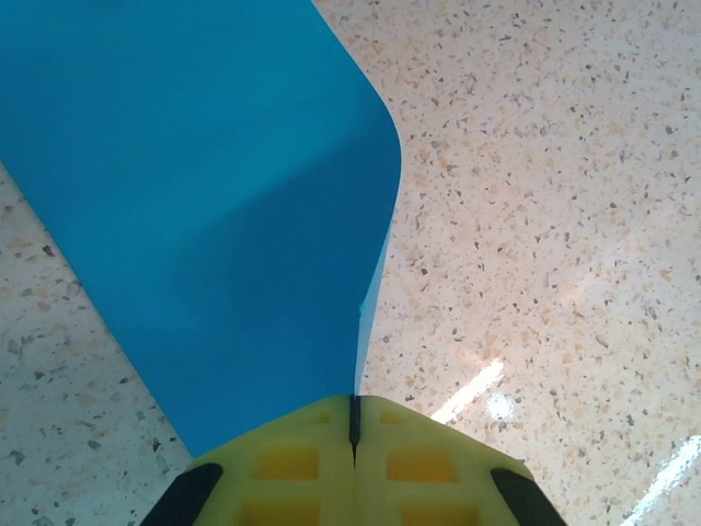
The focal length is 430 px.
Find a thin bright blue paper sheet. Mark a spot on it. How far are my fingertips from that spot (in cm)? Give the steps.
Where the fingertips would meet: at (356, 419), depth ≈ 9.3 cm
Thin bright blue paper sheet: at (200, 148), depth ≈ 12.6 cm
Forward = object depth - fingertip depth = 12.6 - 9.3 = 3.3 cm
Right of the fingertips ≈ -4.6 cm
Down from the fingertips ≈ -6.8 cm
Total distance = √(forward² + right² + down²) = √(3.3² + (-4.6)² + (-6.8)²) = 8.8 cm
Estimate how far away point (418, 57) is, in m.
0.151
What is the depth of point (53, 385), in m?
0.111
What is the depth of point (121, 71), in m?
0.122
